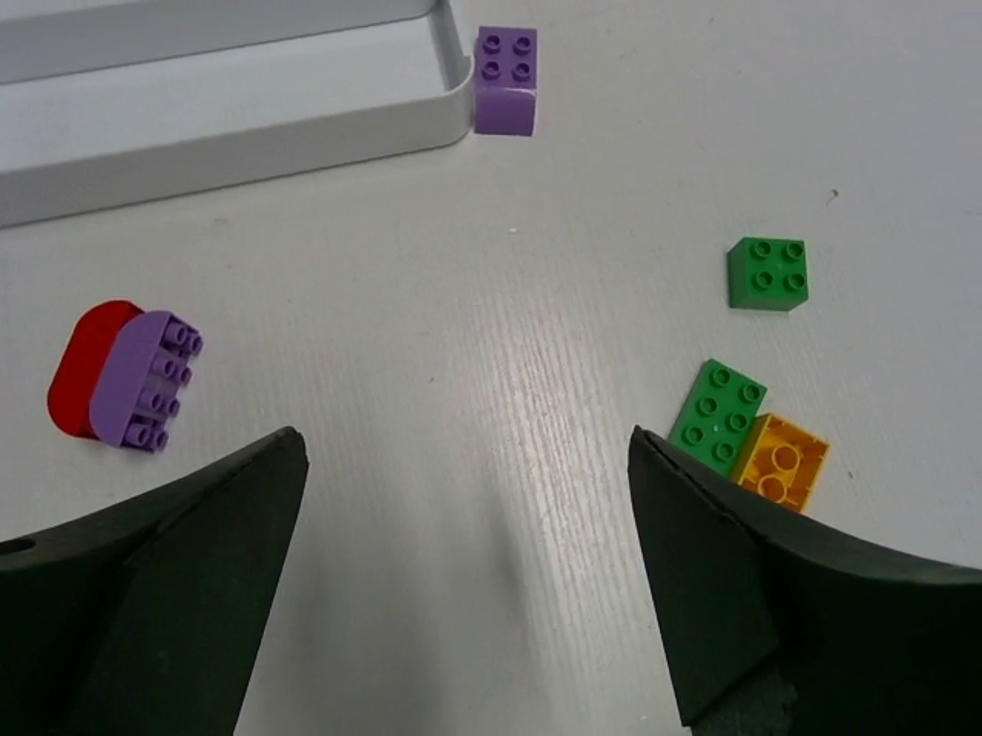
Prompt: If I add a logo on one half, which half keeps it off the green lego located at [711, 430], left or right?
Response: left

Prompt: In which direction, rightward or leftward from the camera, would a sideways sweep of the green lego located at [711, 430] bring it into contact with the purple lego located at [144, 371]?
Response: leftward

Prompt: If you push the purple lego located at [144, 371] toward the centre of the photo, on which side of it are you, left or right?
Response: left

